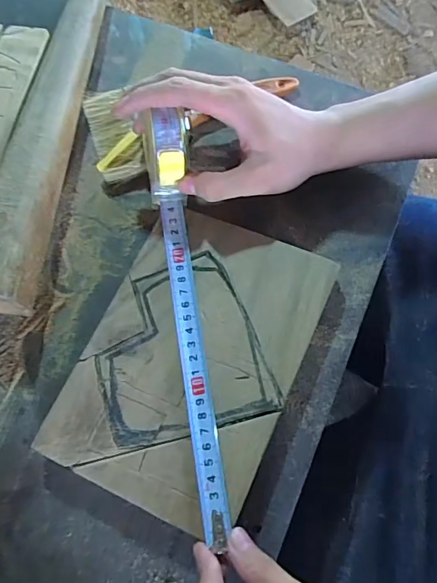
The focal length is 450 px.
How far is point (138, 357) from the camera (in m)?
0.312
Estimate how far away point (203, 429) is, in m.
0.299
